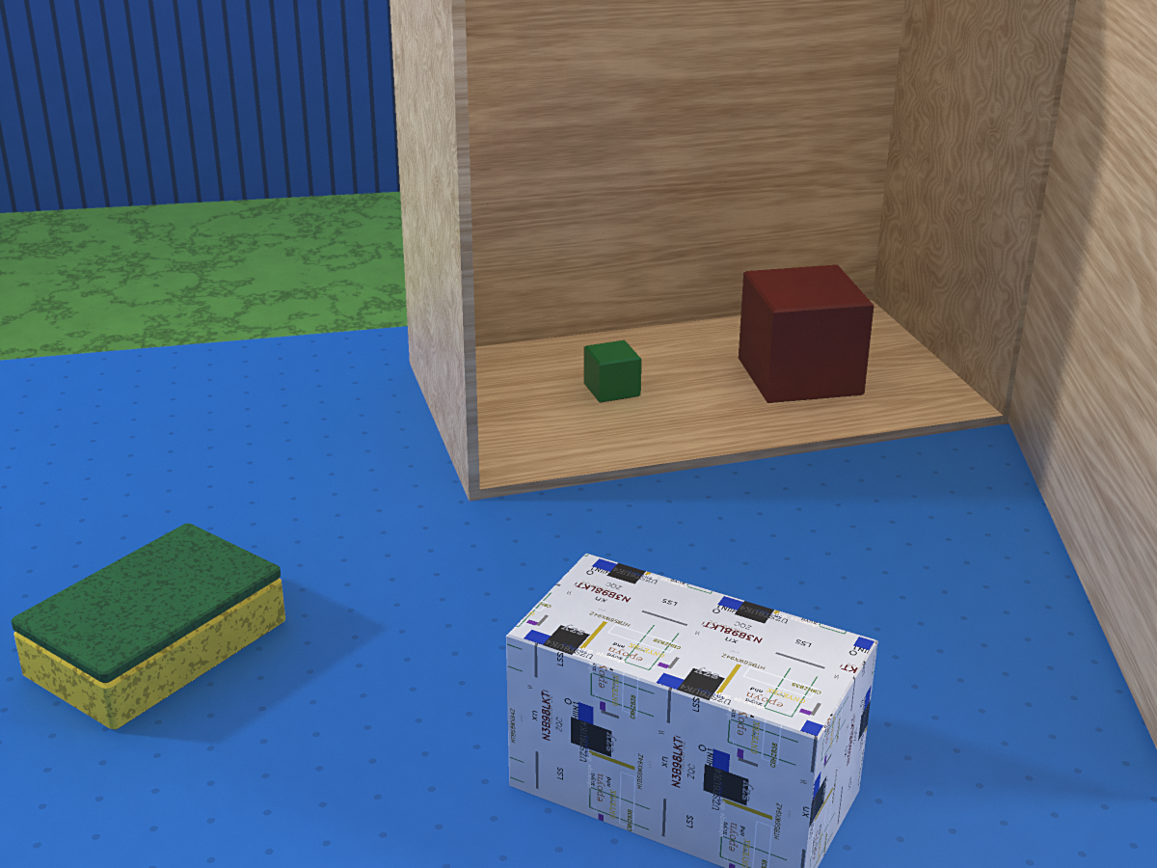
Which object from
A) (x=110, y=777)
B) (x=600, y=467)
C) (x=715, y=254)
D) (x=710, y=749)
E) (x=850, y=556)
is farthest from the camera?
(x=715, y=254)

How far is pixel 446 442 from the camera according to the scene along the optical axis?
0.848 meters

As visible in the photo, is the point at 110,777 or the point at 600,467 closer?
the point at 110,777

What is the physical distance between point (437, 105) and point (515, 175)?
0.169m

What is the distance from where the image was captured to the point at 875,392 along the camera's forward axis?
904mm

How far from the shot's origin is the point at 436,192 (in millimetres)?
777

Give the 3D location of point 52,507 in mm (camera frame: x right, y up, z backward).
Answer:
(-278, -39, -794)

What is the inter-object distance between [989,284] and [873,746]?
34.6 centimetres

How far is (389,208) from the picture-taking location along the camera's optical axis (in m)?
3.557

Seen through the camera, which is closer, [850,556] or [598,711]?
[598,711]

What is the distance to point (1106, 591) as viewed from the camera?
695mm

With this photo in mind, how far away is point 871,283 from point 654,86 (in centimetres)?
21.6

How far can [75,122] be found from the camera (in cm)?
344.9

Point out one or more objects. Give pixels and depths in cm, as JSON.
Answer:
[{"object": "box", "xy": [688, 716], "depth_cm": 54.4}, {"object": "block", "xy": [612, 370], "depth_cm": 88.0}]

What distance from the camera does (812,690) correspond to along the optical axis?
543 mm

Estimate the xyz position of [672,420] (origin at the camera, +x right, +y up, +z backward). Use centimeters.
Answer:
(5.4, 0.8, -87.1)

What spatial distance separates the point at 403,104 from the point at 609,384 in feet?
0.651

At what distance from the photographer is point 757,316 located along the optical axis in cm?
89.2
